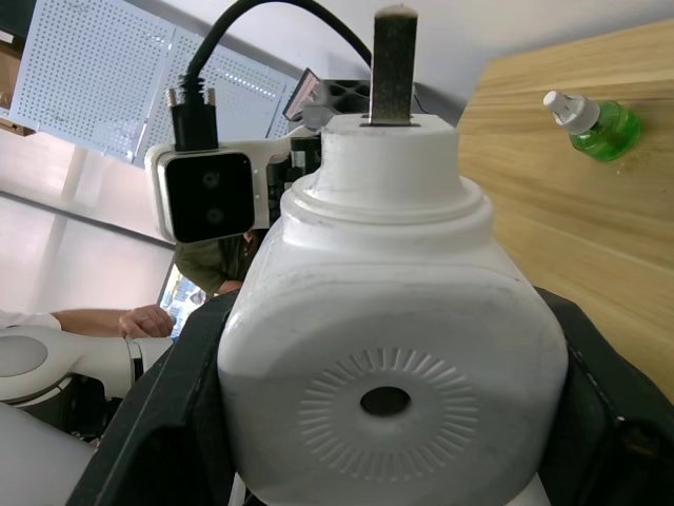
Is the pegboard panel at pixel (x=95, y=95) more than 23 inches from where the picture was taken? Format: JSON
Answer:
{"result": true}
How much distance separates the camera from the surface at (x=501, y=54), in inches? Format: JSON
Answer:
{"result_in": 23.3}
Find the distance between the surface at (x=21, y=384) and the camera. Use inches. Format: JSON
Answer:
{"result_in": 10.5}
Could you work out the distance between the pegboard panel at pixel (x=95, y=95) and the surface at (x=21, y=384), in inches? Format: JSON
Answer:
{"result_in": 47.4}
The surface at (x=402, y=380) — depth, in inches? Format: JSON
Answer:
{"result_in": 2.6}
Of the two, the surface at (x=164, y=16) and the surface at (x=516, y=93), which one is farther back? Format: JSON
Answer:
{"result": "surface at (x=164, y=16)"}
For the surface at (x=253, y=170) and the surface at (x=344, y=358), whose distance to the camera is larger? Format: JSON
Answer:
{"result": "surface at (x=253, y=170)"}
dist the surface at (x=344, y=358) to the surface at (x=501, y=54), in inches? Format: JSON
Answer:
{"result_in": 25.9}
